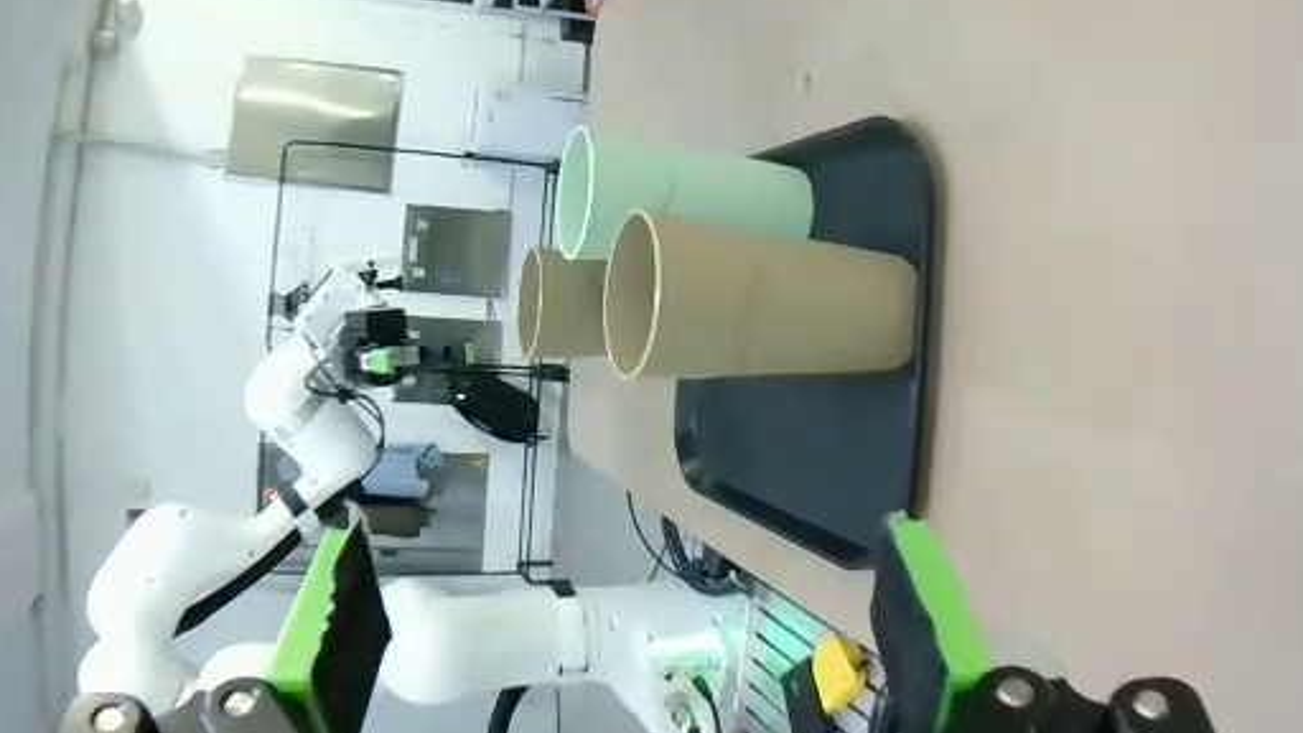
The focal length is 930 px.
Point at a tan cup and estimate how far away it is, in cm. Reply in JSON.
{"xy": [701, 301], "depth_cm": 42.9}
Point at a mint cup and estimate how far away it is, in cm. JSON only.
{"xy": [612, 174], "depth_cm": 54.9}
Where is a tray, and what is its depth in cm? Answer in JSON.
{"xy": [815, 456], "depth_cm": 58.1}
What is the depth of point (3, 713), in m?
3.041
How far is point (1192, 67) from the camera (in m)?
0.309
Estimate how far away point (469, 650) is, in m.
0.891
